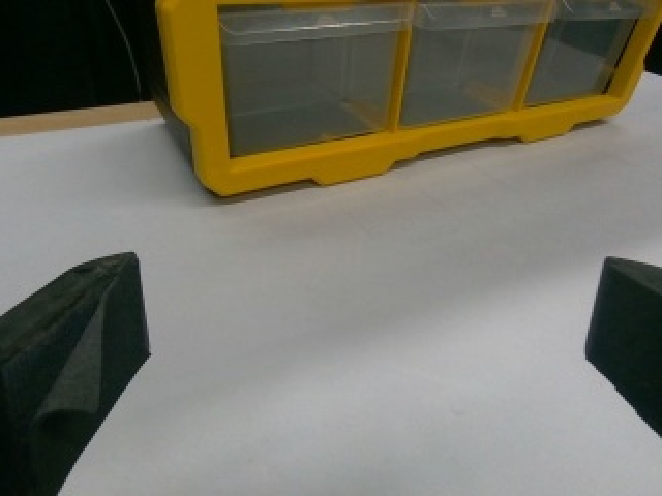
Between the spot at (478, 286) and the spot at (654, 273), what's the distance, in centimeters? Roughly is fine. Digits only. 15
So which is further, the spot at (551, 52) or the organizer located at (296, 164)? spot at (551, 52)
